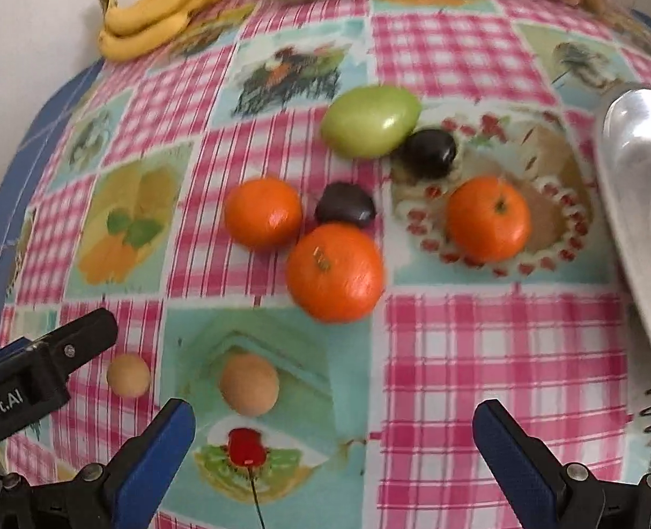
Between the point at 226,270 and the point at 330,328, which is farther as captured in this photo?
the point at 226,270

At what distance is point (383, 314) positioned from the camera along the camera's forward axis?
14.4cm

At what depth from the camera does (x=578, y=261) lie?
128mm

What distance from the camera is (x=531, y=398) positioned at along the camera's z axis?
0.11 meters

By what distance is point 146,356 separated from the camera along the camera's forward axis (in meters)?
0.17

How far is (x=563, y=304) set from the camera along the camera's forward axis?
124mm

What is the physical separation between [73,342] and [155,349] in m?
0.07

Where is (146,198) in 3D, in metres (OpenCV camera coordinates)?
(-0.129, -0.052, 0.212)

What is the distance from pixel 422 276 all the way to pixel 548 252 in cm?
6.6

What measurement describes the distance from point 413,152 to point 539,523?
15.7 cm

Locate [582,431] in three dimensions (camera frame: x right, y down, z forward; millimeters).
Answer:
(117, 71, 100)

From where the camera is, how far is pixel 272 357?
0.15m

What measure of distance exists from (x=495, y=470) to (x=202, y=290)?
0.16 meters

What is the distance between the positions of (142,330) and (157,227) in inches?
2.71

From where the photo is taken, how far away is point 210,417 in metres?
0.14

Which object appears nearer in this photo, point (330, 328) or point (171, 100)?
point (330, 328)

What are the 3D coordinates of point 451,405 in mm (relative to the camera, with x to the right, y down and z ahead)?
(54, 58, 122)

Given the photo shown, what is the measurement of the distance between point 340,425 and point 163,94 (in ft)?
1.04

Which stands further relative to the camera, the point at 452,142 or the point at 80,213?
the point at 80,213

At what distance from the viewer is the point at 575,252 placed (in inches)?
5.12

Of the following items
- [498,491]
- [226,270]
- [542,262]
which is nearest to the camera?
[498,491]

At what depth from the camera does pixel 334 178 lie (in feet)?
0.58

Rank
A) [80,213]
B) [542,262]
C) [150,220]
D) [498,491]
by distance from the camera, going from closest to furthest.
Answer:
[498,491] → [542,262] → [150,220] → [80,213]
